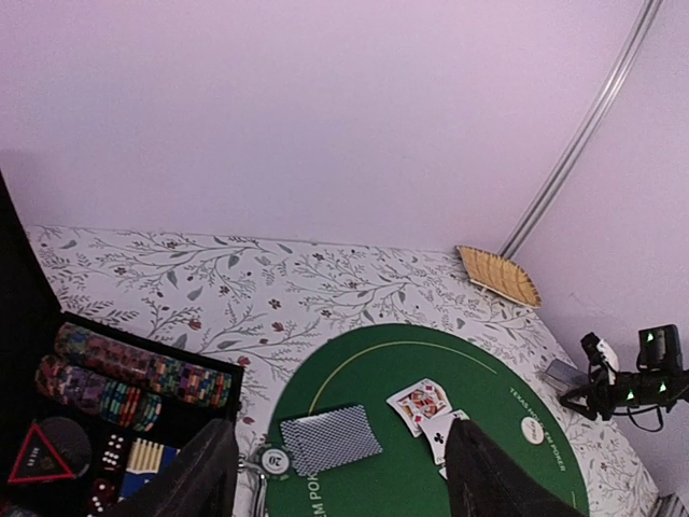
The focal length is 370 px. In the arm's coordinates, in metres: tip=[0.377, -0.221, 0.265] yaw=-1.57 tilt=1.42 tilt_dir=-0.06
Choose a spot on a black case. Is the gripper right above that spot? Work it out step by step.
Black case: pixel (32, 317)
Where the gripper would land: below the picture
Offset right in the picture ≈ -0.233 m
Offset up in the picture ≈ 0.131 m
Picture right, in the arm's axes = (cos(yaw), sin(yaw)) = (cos(-1.57), sin(-1.57)) = (0.001, -1.000)
Picture up, in the arm's axes = (-sin(yaw), cos(yaw)) = (1.000, 0.001)
Move = offset right × picture right + offset up × picture up = -0.233 × (0.001, -1.000) + 0.131 × (1.000, 0.001) = (0.131, 0.233) m
Target = tip + move = (0.377, -0.221) + (0.131, 0.233) = (0.508, 0.012) m
Distance to move = √(0.131² + 0.233²) = 0.267 m
Lined up (within 0.02 m)? 0.267 ≥ 0.02, so no
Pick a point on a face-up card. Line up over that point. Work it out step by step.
Face-up card: pixel (422, 401)
Where the gripper would land: below the picture
Offset right in the picture ≈ 0.211 m
Offset up in the picture ≈ 0.202 m
Picture right, in the arm's axes = (cos(yaw), sin(yaw)) = (cos(-1.57), sin(-1.57)) = (0.001, -1.000)
Picture up, in the arm's axes = (-sin(yaw), cos(yaw)) = (1.000, 0.001)
Move = offset right × picture right + offset up × picture up = 0.211 × (0.001, -1.000) + 0.202 × (1.000, 0.001) = (0.202, -0.211) m
Target = tip + move = (0.377, -0.221) + (0.202, -0.211) = (0.579, -0.432) m
Distance to move = √(0.202² + (-0.211)²) = 0.292 m
Already lined up (within 0.02 m)? 0.292 ≥ 0.02, so no
